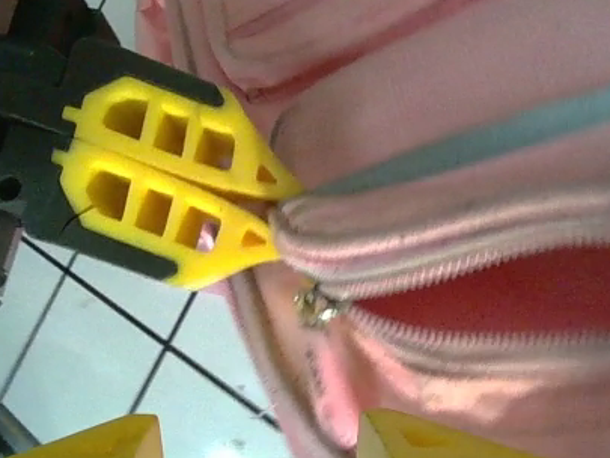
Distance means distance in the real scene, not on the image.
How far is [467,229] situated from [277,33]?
0.14m

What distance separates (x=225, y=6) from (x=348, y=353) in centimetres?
17.0

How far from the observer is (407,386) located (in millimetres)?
145

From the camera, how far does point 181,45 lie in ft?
0.83

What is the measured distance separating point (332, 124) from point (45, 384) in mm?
279

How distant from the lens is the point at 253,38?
9.42 inches

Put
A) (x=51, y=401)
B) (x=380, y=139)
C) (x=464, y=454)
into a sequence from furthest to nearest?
(x=51, y=401)
(x=380, y=139)
(x=464, y=454)

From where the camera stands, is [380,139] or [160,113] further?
[380,139]

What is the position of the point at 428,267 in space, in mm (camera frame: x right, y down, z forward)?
(28, 9, 140)

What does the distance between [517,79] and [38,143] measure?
137 mm

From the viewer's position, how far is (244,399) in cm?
31.3

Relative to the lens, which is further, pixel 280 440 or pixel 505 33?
pixel 280 440

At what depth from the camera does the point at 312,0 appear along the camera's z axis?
24.4 centimetres

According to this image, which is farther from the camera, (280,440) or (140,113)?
(280,440)

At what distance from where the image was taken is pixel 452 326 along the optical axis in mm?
141

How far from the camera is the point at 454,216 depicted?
0.14 meters

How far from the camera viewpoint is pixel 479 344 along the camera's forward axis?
0.14 m

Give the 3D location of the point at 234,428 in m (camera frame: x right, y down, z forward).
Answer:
(-0.038, 0.105, 0.311)

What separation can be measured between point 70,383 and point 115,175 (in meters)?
0.26

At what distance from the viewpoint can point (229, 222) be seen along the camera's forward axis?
0.504 ft

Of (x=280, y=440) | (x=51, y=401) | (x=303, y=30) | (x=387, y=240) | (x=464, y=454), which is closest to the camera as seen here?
(x=464, y=454)

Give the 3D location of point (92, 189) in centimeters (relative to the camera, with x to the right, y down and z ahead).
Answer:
(-5.2, -1.0, 14.2)

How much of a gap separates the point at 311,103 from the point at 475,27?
2.29 inches
